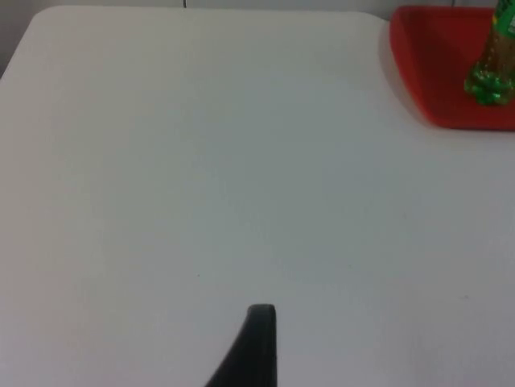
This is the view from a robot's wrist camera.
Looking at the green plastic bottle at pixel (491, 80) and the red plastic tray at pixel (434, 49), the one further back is the red plastic tray.
